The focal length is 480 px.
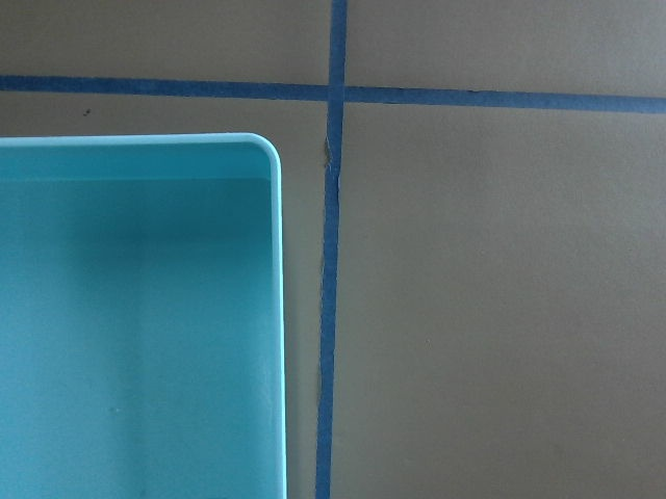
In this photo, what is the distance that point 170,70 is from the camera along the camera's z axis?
1.021 feet

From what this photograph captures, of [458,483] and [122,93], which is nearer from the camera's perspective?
[122,93]

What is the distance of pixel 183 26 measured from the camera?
0.31 m

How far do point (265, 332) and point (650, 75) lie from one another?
308mm

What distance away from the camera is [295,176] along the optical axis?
0.32 meters

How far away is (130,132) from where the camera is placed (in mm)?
313

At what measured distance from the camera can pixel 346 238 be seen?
0.32 meters

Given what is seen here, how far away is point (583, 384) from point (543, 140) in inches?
6.62

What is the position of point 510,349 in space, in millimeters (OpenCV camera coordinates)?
(120, 69, 327)

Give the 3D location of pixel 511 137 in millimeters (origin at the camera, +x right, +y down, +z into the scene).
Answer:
(117, -73, 318)

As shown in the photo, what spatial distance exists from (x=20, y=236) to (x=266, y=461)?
0.22 meters

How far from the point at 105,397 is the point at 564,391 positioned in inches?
12.23

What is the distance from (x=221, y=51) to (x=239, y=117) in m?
0.04

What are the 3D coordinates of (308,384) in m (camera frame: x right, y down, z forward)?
(-0.017, 0.092, 0.326)

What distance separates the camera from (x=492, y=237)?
0.32m

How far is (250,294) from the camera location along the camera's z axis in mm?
319

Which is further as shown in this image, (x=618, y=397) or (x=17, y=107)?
(x=618, y=397)

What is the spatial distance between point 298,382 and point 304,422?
28 millimetres

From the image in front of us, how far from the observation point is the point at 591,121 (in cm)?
31.9

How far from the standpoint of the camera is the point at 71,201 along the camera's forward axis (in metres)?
0.31
